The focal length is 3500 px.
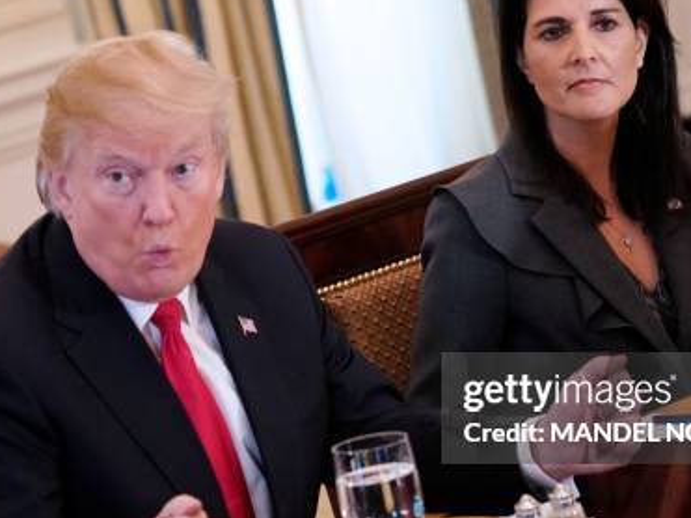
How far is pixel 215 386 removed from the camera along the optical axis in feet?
15.0

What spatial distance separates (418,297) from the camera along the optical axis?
5.36 meters

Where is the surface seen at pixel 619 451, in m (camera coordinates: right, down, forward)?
(0.34, 0.24, 4.30)

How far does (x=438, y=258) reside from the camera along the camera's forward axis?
5245 millimetres

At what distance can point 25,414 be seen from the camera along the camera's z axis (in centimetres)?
427

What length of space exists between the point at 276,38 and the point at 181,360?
6462mm

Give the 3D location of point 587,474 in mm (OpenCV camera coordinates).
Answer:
(296, 263, 4272)

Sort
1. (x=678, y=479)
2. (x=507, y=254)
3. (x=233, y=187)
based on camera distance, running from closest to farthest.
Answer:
(x=678, y=479) < (x=507, y=254) < (x=233, y=187)

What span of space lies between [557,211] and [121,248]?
3.81 ft

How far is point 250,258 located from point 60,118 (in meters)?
0.53

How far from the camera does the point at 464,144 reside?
11845mm

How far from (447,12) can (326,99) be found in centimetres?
66

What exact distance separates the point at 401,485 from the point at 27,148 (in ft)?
23.2

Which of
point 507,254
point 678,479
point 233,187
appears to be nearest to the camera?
point 678,479

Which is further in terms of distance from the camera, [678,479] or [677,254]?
[677,254]

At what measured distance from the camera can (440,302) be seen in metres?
5.15

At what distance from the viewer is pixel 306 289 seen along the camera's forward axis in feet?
16.1

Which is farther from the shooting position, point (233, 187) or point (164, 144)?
point (233, 187)

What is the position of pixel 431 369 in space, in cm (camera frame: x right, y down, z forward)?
(12, 16, 509)

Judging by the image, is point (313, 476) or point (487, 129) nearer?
point (313, 476)

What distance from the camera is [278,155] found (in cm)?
1096

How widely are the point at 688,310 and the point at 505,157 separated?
0.38m

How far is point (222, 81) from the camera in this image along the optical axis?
452 centimetres
